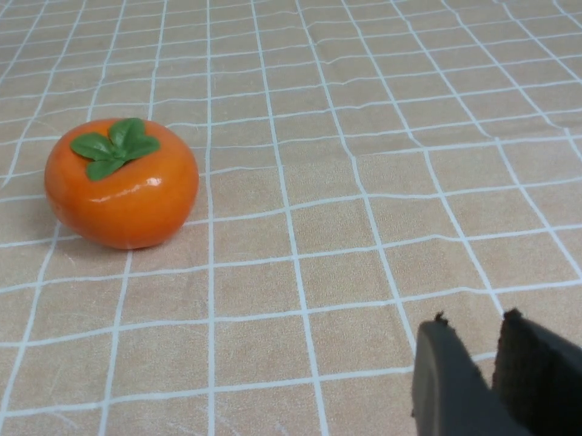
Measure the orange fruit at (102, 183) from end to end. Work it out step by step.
True size: about 8.4 cm
Edges: (44, 183), (198, 183)
Size in pixels = 198 - 44 = 154 px
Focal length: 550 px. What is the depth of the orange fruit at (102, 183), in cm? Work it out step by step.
Distance = focal length * true size / size in pixels = 550 * 8.4 / 154 = 30.0 cm
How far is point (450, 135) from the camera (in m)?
0.383
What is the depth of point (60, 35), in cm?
58.1
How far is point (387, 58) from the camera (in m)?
0.472
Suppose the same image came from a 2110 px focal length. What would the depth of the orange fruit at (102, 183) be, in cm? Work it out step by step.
Distance = focal length * true size / size in pixels = 2110 * 8.4 / 154 = 115.1 cm
